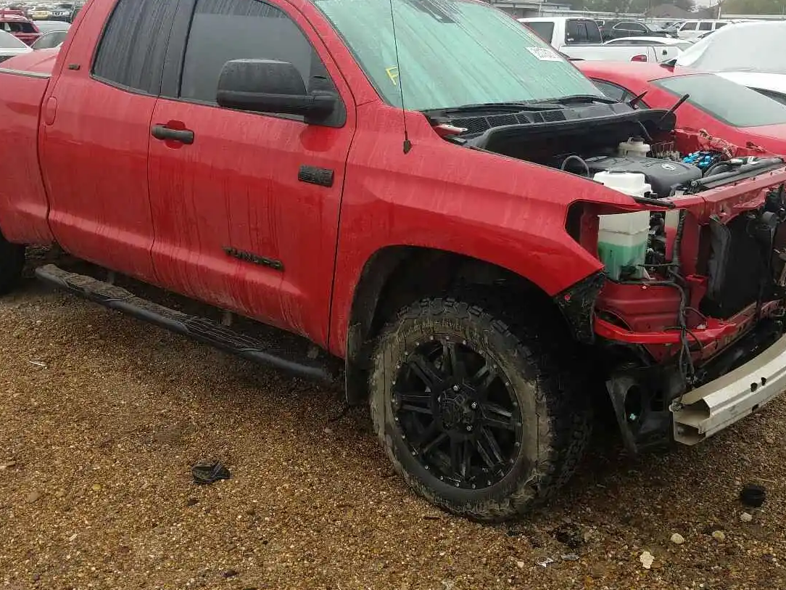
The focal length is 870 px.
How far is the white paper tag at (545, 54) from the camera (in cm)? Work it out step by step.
Opposite edges: (526, 49), (564, 59)
Actual span: about 19.5 cm
Apparent span = sqrt((564 - 526)^2 + (59 - 49)^2) = 39 px
Depth = focal length * actual span / apparent span = 870 * 19.5 / 39 = 435.0 cm
